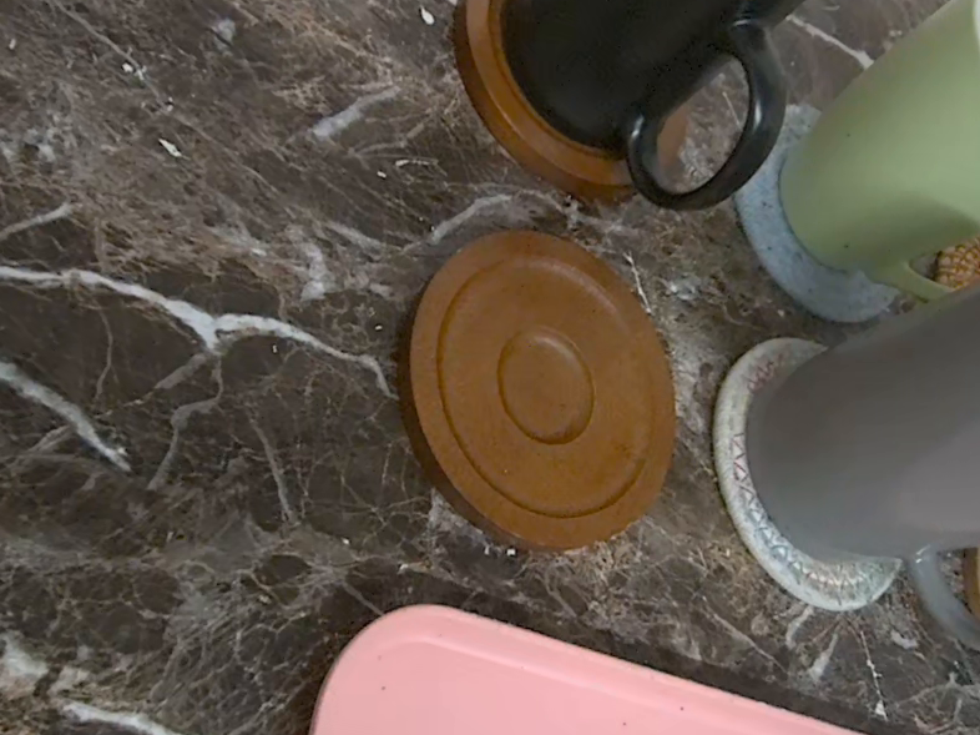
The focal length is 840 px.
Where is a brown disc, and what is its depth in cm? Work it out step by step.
Pixel: (535, 351)
Endpoints: (524, 545), (556, 238)
Size in the image = √((556 - 524)² + (545 - 238)²) = 309 px
Real size ≈ 10.8 cm
Depth = focal length · real size / size in the image = 840 · 10.8 / 309 = 29.4 cm
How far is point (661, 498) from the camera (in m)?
0.317
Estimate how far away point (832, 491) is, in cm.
30.3
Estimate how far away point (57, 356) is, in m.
0.237
